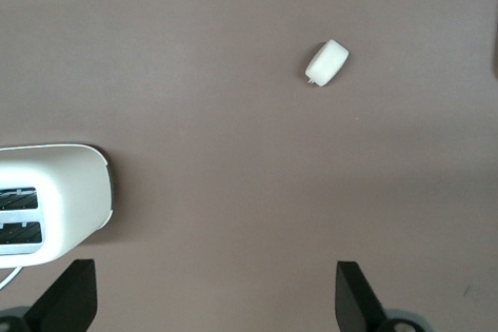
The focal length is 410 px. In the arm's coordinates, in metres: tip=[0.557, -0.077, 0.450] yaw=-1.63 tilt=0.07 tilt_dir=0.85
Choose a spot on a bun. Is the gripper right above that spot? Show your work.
Bun: at (326, 64)
Where the gripper would land: (250, 158)
Gap right in the image: about 0.108 m
Gap up in the image: about 0.133 m
Image right, in the arm's axes = (cos(yaw), sin(yaw)) = (cos(-1.63), sin(-1.63)) = (-0.059, -0.998)
Image up, in the arm's axes = (-sin(yaw), cos(yaw)) = (0.998, -0.059)
Move = gap right * image right + gap up * image up = 0.108 * (-0.059, -0.998) + 0.133 * (0.998, -0.059) = (0.126, -0.116) m
Target = tip + move = (0.557, -0.077) + (0.126, -0.116) = (0.683, -0.193) m
Length of the move = sqrt(0.126^2 + (-0.116)^2) = 0.171 m
Lined up (within 0.02 m)? 0.171 >= 0.02, so no
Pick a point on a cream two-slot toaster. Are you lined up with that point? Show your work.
Cream two-slot toaster: at (2, 216)
Where the gripper would land: (250, 158)
Gap right in the image: about -0.304 m
Gap up in the image: about -0.055 m
Image right, in the arm's axes = (cos(yaw), sin(yaw)) = (cos(-1.63), sin(-1.63)) = (-0.059, -0.998)
Image up, in the arm's axes = (-sin(yaw), cos(yaw)) = (0.998, -0.059)
Move = gap right * image right + gap up * image up = -0.304 * (-0.059, -0.998) + (-0.055) * (0.998, -0.059) = (-0.037, 0.307) m
Target = tip + move = (0.557, -0.077) + (-0.037, 0.307) = (0.520, 0.230) m
Length of the move = sqrt((-0.037)^2 + 0.307^2) = 0.309 m
Lined up (within 0.02 m)? 0.309 >= 0.02, so no
